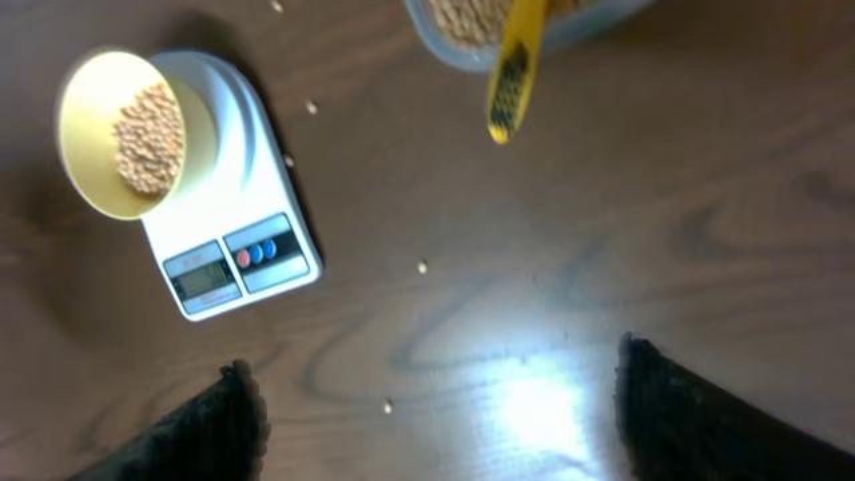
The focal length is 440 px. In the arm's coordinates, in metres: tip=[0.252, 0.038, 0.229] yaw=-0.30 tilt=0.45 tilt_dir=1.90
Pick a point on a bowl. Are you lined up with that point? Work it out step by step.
Bowl: at (114, 74)
Spot straight below the gripper: (513, 263)
Gap right in the picture ≈ -0.286 m
Gap up in the picture ≈ 0.140 m
Picture right, in the arm's axes = (cos(yaw), sin(yaw)) = (cos(-0.30), sin(-0.30)) = (0.955, -0.296)
Picture up, in the arm's axes = (-sin(yaw), cos(yaw)) = (0.296, 0.955)
Move = gap right × picture right + gap up × picture up = -0.286 × (0.955, -0.296) + 0.140 × (0.296, 0.955) = (-0.232, 0.218) m
New position = tip + move = (0.252, 0.038) + (-0.232, 0.218) = (0.020, 0.256) m
Distance to move = √((-0.232)² + 0.218²) = 0.318 m
Lined up (within 0.02 m)? 0.318 ≥ 0.02, so no
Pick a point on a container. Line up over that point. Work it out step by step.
Container: at (577, 26)
Spot straight below the gripper: (513, 263)
Gap right in the picture ≈ 0.039 m
Gap up in the picture ≈ 0.141 m
Picture right, in the arm's axes = (cos(yaw), sin(yaw)) = (cos(-0.30), sin(-0.30)) = (0.955, -0.296)
Picture up, in the arm's axes = (-sin(yaw), cos(yaw)) = (0.296, 0.955)
Move = gap right × picture right + gap up × picture up = 0.039 × (0.955, -0.296) + 0.141 × (0.296, 0.955) = (0.079, 0.123) m
New position = tip + move = (0.252, 0.038) + (0.079, 0.123) = (0.331, 0.161) m
Distance to move = √(0.079² + 0.123²) = 0.146 m
Lined up before the move (within 0.02 m)? 0.146 ≥ 0.02, so no
